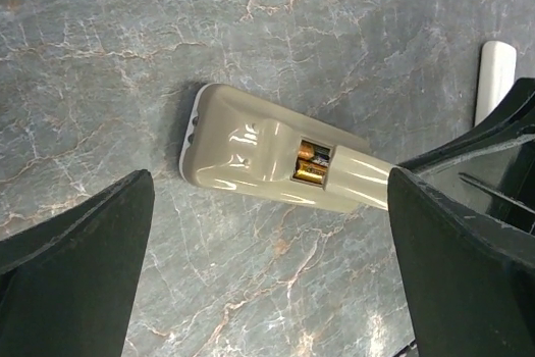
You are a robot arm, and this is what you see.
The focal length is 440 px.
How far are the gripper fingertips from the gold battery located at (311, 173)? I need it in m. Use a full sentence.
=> The gap from the gripper tips to the gold battery located at (311, 173) is around 0.091 meters.
